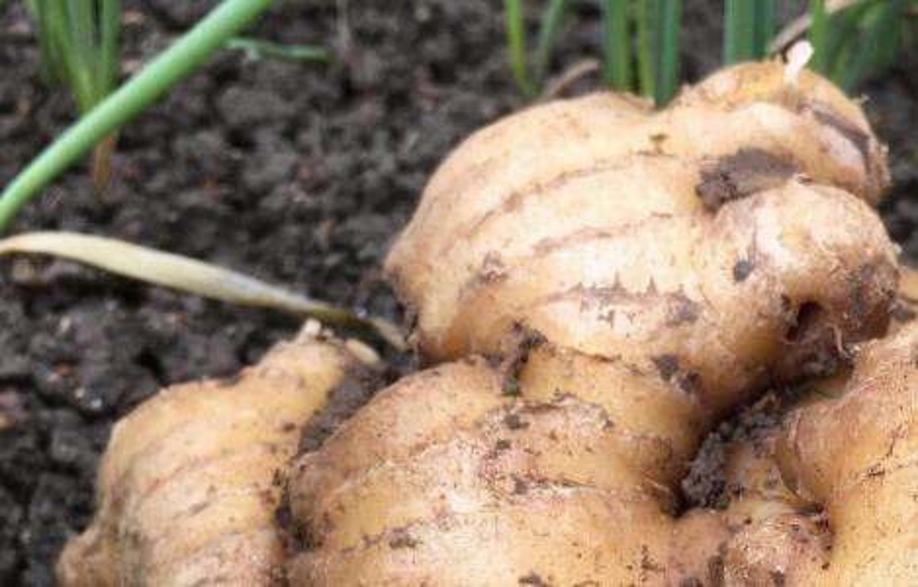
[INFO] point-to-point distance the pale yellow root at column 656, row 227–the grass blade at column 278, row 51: 6.0 inches.
